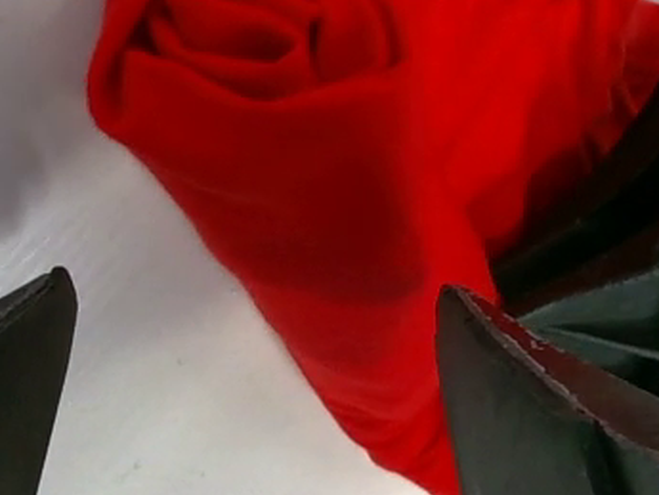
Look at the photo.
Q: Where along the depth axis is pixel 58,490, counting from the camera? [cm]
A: 20.0 centimeters
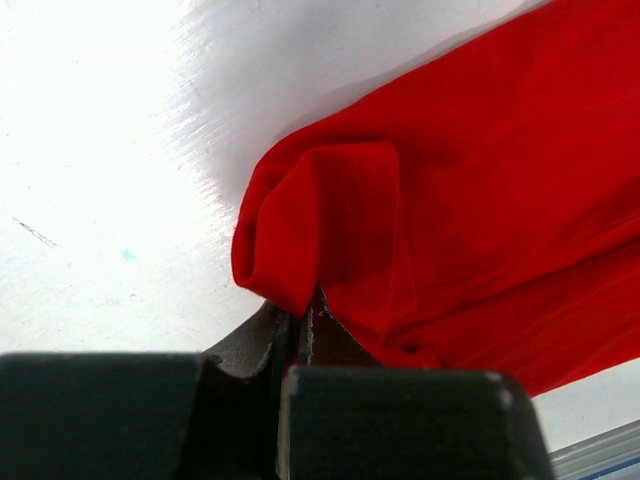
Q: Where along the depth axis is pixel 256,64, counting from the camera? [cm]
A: 12.6 centimeters
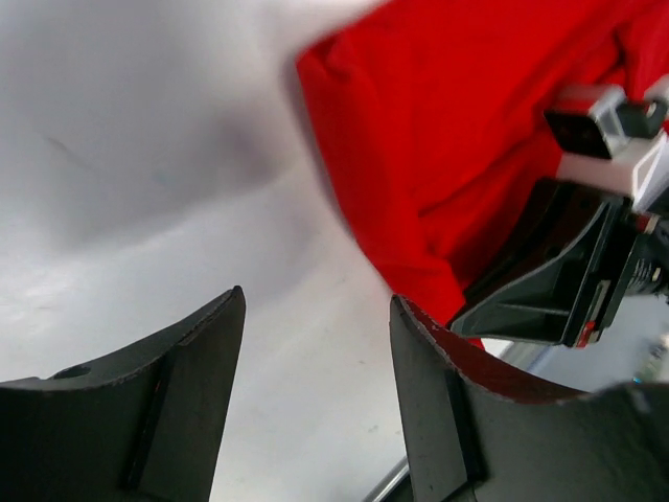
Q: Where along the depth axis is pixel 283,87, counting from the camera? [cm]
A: 18.1 centimeters
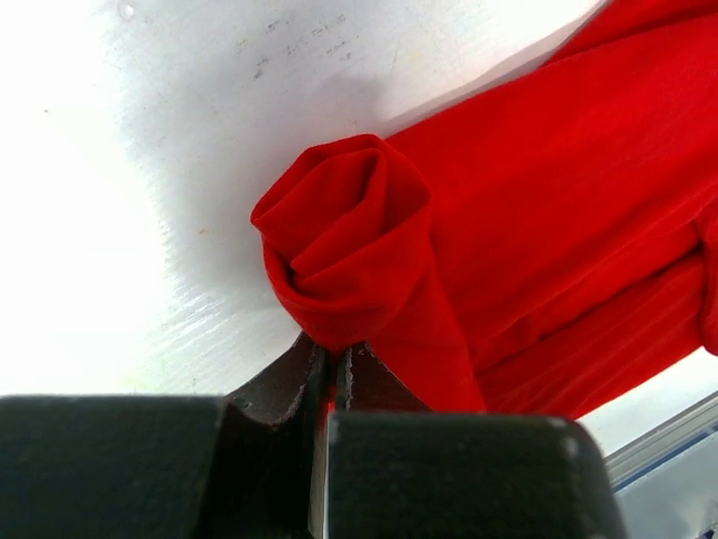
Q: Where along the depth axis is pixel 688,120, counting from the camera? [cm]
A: 16.1 centimeters
